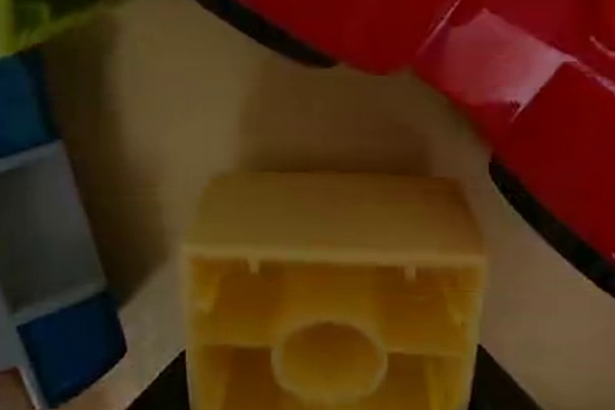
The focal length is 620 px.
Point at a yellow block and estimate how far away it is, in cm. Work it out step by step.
Position in the image: (328, 390)
Opposite edges: (186, 342), (477, 342)
Size in the image = 477 − 186 = 291 px
Physical size ≈ 3.2 cm
Depth = focal length × physical size / size in the image = 620 × 3.2 / 291 = 6.8 cm
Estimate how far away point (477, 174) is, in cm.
8.5
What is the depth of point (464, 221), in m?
0.07
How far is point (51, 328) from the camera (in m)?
0.08
